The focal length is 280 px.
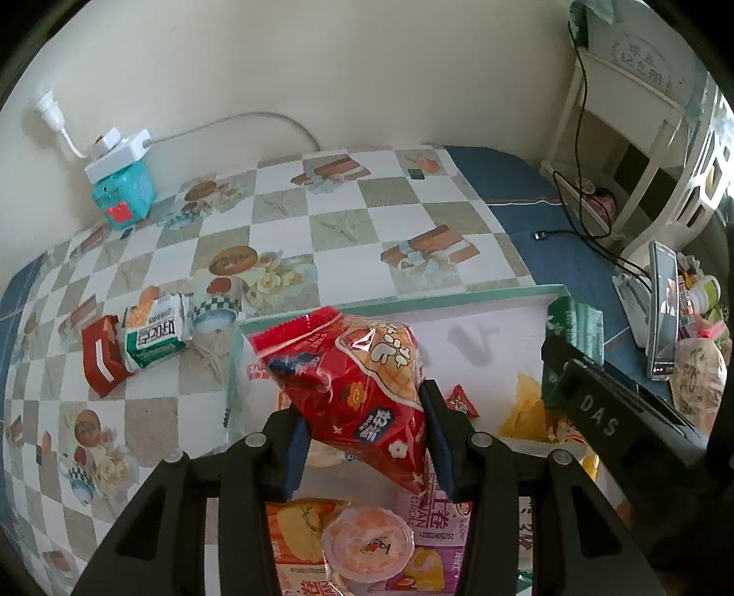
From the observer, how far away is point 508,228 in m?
0.30

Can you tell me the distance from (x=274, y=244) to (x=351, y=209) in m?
0.10

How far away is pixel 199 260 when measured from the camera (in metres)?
0.26

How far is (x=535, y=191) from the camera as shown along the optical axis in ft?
1.19

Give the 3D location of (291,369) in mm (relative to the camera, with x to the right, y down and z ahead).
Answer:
(-23, 17, 85)

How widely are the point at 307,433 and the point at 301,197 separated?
29.6 cm

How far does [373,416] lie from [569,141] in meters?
0.64

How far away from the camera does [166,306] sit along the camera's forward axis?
20.3 centimetres

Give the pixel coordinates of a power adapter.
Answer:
(118,157)

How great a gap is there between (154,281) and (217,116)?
0.25 meters

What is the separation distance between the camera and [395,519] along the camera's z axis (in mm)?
122

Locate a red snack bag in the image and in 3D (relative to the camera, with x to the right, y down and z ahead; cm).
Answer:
(353,380), at (-0.4, 2.1, 8.7)

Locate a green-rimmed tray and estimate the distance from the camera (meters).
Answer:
[414,304], 0.214 meters

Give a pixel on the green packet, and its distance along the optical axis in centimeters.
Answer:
(575,330), 14.0 centimeters

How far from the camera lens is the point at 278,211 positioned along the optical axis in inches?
11.91

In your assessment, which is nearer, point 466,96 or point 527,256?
point 527,256

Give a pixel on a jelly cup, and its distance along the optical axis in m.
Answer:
[367,545], 0.113 m

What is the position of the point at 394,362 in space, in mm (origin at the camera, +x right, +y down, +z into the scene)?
(10, 16, 94)

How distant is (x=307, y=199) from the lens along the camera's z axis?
12.40 inches

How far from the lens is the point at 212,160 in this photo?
33.9cm

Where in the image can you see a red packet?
(98,361)

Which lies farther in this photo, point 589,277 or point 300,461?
point 589,277

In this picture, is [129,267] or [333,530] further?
[129,267]
